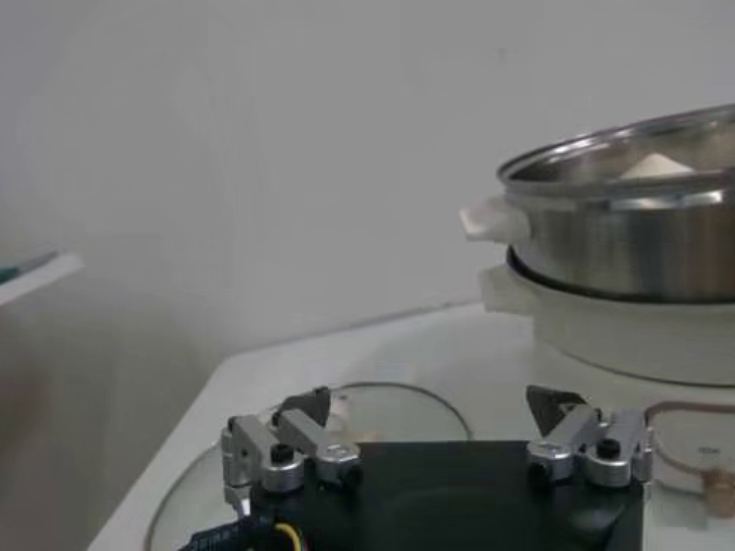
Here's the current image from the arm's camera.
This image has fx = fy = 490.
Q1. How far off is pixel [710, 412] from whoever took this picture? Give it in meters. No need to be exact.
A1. Depth: 0.28 m.

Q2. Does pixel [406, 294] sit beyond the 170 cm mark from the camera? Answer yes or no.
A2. No

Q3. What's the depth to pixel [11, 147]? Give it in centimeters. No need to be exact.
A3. Looks like 71 cm.

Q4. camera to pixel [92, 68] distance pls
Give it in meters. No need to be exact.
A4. Looks like 0.66 m.

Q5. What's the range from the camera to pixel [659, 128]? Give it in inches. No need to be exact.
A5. It's 18 in away.

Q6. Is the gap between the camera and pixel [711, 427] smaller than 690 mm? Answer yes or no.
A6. Yes

